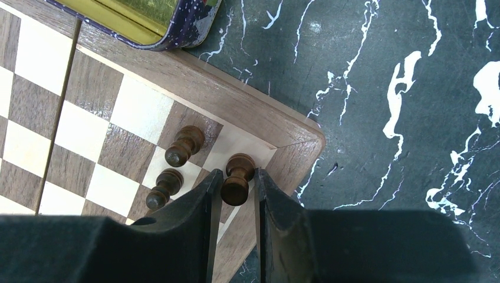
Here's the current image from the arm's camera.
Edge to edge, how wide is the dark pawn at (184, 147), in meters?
For the dark pawn at (184, 147), the width is 0.012m.
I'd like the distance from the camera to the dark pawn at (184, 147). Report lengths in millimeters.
The dark pawn at (184, 147) lies at roughly 126mm from the camera.
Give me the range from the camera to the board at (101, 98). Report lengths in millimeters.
In camera coordinates, the board at (101, 98) has a depth of 142mm.
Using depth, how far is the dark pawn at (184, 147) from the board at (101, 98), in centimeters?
The vector from the dark pawn at (184, 147) to the board at (101, 98) has a length of 6.0cm.
